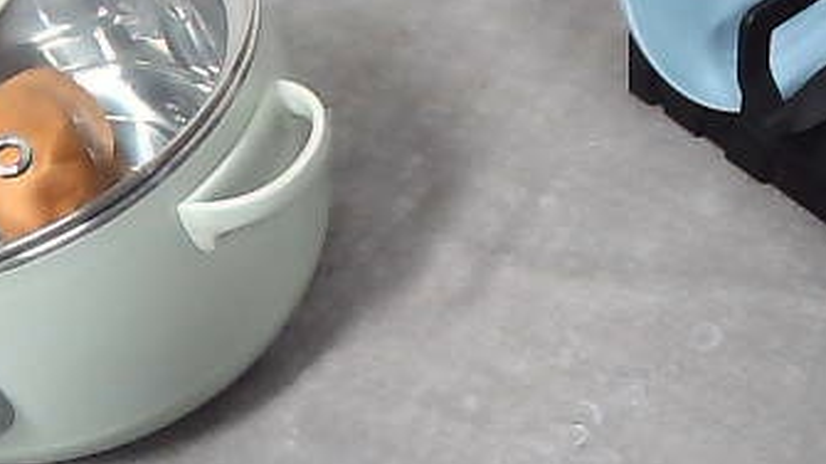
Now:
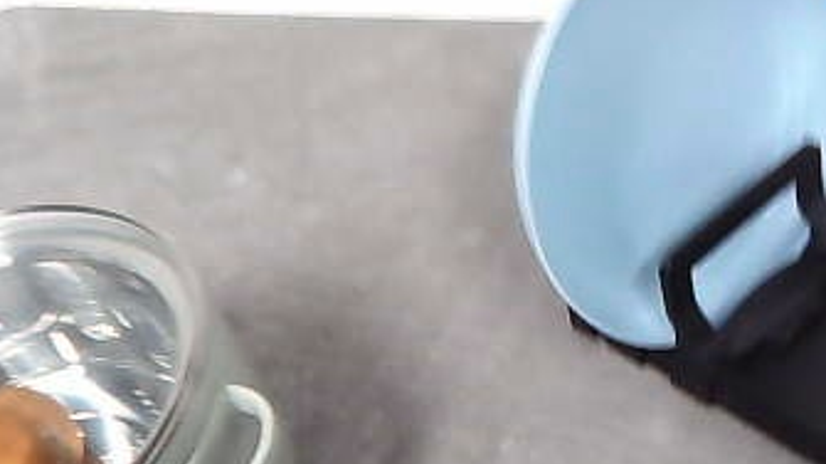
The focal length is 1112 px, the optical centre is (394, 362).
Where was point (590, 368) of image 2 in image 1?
[642, 134]
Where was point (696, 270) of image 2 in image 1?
[776, 33]
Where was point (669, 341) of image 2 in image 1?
[733, 107]
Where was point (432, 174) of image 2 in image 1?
out of view
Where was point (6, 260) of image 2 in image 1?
out of view
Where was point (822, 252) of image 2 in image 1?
out of view
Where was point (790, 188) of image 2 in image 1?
out of view
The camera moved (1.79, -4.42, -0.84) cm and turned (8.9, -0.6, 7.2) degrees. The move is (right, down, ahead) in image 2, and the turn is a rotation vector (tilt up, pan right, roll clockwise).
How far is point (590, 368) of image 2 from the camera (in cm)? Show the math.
Match in image 1: (642, 134)
Lens distortion: small
Without the rotation = (642, 134) rotated by (-8.9, 0.6, -7.2) degrees = (630, 280)
Shift in y = 280 - 368 = -88 px
Pixels from centre = 280 - 362 = -82 px
Depth = (focal length * move down - pixels from centre * move ahead) / shift = (1112 * (-4.42) - (-82) * (-0.84)) / (-88) = (-4915.04 - 68.88) / (-88) = -4983.92 / (-88) = 56.6 cm
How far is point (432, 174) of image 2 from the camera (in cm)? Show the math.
Match in image 1: out of view, so can't triangulate
Depth: about 71.7 cm
